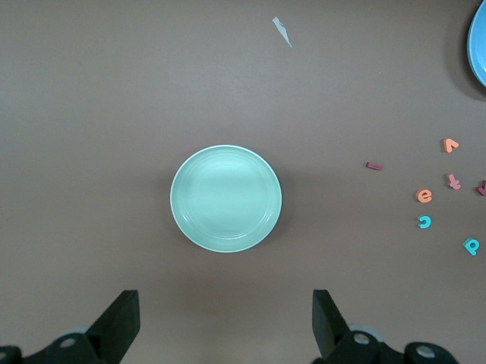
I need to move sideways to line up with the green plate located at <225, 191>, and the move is 2.7 cm left.
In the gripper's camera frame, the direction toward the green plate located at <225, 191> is up.
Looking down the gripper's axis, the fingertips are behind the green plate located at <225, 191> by 37.5 cm.
